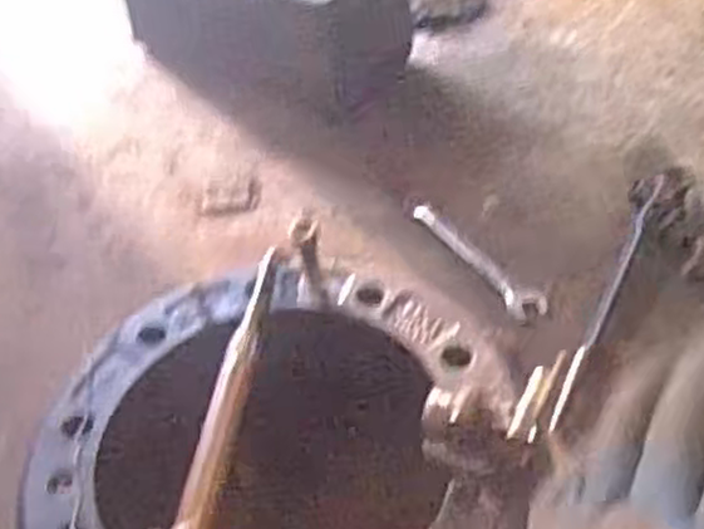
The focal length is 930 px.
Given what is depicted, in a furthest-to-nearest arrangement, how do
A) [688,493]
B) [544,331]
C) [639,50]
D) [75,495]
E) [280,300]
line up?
[639,50]
[544,331]
[280,300]
[75,495]
[688,493]

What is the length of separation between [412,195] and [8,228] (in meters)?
0.573

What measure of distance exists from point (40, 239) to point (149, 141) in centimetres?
22.8

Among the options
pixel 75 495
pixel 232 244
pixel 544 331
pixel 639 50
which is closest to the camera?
pixel 75 495

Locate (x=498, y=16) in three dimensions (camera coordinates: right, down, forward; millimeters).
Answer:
(242, -407, 1531)

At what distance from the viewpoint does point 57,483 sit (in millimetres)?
732

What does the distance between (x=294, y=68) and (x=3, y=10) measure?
65.8 centimetres

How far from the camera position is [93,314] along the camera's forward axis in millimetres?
1231

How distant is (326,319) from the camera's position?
85.2 centimetres

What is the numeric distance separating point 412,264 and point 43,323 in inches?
19.29

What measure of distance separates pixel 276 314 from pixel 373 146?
0.587 metres

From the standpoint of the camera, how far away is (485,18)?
1.526m

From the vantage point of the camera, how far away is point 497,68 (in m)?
1.451

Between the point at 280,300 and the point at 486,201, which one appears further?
the point at 486,201

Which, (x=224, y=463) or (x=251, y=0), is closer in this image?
(x=224, y=463)

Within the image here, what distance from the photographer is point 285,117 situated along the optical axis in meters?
1.437

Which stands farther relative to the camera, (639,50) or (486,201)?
(639,50)

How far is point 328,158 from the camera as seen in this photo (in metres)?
1.354

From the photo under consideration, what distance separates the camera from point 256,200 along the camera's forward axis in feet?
4.278

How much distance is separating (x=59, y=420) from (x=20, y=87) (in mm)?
907

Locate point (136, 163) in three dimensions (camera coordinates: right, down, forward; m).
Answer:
(-0.321, -0.149, 1.389)

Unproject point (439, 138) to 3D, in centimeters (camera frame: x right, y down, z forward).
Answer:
(13.0, -18.6, 137.9)

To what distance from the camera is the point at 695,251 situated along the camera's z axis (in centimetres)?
114.0
